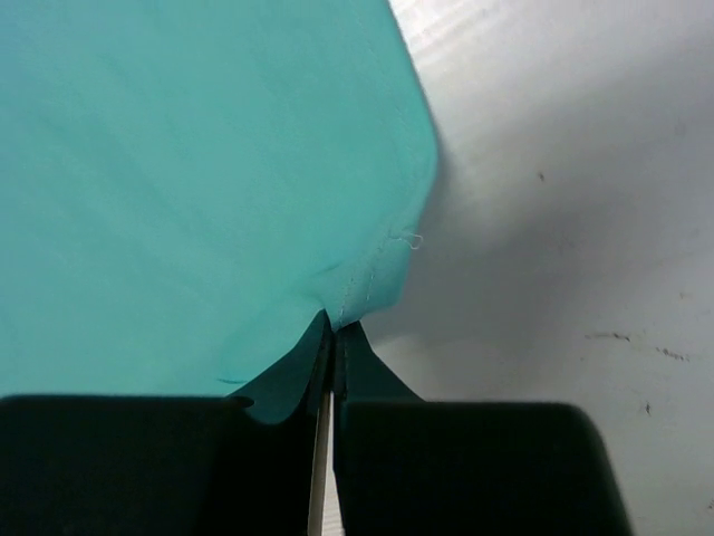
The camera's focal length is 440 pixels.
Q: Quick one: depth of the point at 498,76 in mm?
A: 137 millimeters
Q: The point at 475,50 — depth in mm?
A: 136 millimeters
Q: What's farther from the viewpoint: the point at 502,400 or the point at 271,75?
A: the point at 502,400
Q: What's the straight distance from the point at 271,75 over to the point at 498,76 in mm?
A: 77 millimeters
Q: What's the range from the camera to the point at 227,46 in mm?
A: 154 millimeters
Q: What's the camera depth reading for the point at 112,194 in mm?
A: 192 millimeters
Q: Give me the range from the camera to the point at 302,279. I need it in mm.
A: 185 millimeters
